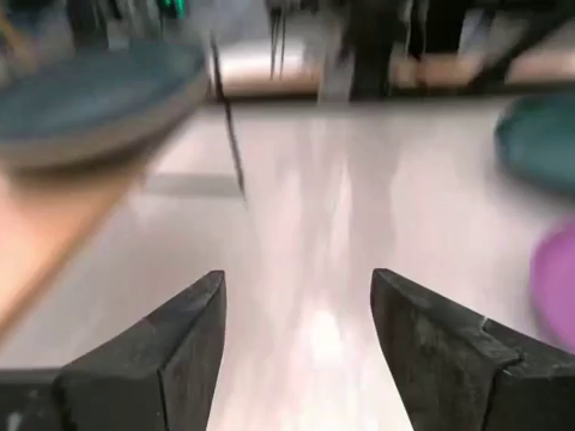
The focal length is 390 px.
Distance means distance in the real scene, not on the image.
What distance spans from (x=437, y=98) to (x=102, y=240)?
0.516 meters

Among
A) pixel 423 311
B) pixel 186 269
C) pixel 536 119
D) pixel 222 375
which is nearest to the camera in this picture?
pixel 423 311

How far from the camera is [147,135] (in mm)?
293

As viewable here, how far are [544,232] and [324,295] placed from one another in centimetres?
22.3

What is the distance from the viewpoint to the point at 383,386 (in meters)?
0.290

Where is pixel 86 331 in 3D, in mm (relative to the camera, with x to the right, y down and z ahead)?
(-191, 110, 356)

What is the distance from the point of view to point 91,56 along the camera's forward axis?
13.95 inches

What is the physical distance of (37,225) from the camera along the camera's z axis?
0.237m

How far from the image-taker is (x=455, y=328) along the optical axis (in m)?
0.069

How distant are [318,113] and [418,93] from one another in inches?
6.10

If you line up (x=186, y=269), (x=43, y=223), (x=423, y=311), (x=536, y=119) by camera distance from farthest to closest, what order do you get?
(x=536, y=119) → (x=186, y=269) → (x=43, y=223) → (x=423, y=311)

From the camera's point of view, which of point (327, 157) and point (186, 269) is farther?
point (327, 157)

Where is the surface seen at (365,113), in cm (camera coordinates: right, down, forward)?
(12.0, -15.9, 60.9)

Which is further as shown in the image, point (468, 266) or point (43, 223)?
point (468, 266)

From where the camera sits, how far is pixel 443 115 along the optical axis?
574 mm

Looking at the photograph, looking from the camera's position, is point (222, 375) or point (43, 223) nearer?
point (43, 223)

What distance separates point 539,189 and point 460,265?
0.491 ft

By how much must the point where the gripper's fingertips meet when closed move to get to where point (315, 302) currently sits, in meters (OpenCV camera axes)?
(0.021, 0.059, 0.243)

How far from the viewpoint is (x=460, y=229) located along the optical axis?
15.80 inches

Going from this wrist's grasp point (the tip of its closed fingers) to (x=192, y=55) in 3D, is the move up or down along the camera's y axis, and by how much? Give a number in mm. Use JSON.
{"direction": "up", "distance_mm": 162}

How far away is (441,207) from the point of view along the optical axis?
42.9cm

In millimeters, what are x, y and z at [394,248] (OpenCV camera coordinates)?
(106, 33, 390)

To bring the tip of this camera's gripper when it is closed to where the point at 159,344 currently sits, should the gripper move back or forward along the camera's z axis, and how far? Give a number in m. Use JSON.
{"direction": "back", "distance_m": 0.048}

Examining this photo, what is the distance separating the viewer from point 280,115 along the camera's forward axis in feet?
2.092

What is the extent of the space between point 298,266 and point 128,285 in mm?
178

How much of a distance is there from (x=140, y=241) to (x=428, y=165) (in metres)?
0.359

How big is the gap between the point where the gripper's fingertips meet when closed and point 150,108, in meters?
0.221
